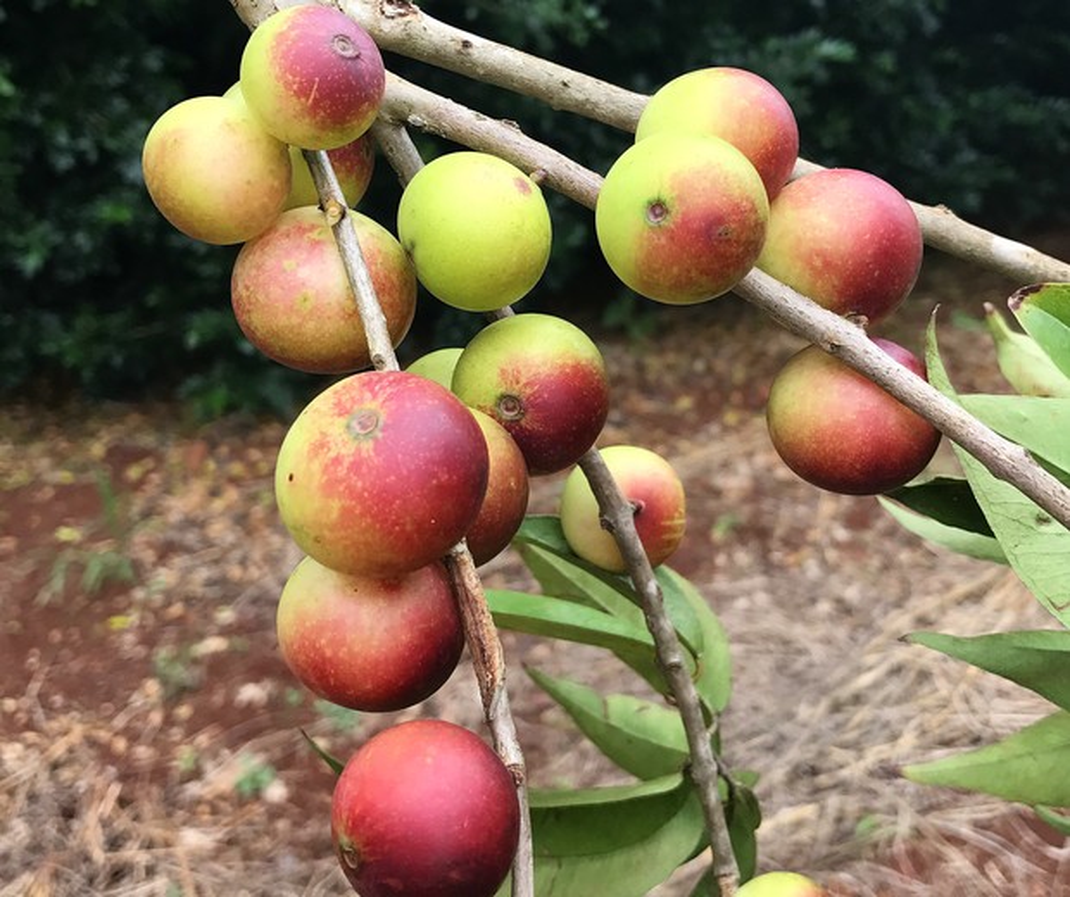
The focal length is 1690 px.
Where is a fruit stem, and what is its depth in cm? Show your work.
Location: (668, 666)
Opposite edges: (596, 449), (734, 890)
Span in pixels = sqrt((734 - 596)^2 + (890 - 449)^2) = 462 px
Physical span ≈ 7.0 cm
Distance = focal length * physical span / span in pixels = 1690 * 7.0 / 462 = 25.6 cm
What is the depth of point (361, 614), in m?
0.20
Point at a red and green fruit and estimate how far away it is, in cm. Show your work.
Location: (382, 473)
Opposite edges: (287, 528), (475, 421)
Span in pixels = sqrt((475 - 287)^2 + (528 - 421)^2) = 216 px
Physical span ≈ 2.4 cm
Distance = focal length * physical span / span in pixels = 1690 * 2.4 / 216 = 18.8 cm
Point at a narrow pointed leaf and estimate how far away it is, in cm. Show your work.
Location: (1015, 516)
Opposite edges: (929, 326), (1067, 623)
Span in pixels = sqrt((1067 - 929)^2 + (623 - 326)^2) = 327 px
Physical span ≈ 4.4 cm
Distance = focal length * physical span / span in pixels = 1690 * 4.4 / 327 = 22.7 cm
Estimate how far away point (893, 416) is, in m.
0.22
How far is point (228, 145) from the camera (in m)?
0.22
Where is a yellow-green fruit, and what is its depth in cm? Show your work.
Location: (475, 230)
Opposite edges: (434, 161), (515, 301)
Span in pixels = sqrt((515 - 434)^2 + (301 - 161)^2) = 162 px
Physical span ≈ 2.1 cm
Distance = focal length * physical span / span in pixels = 1690 * 2.1 / 162 = 21.9 cm
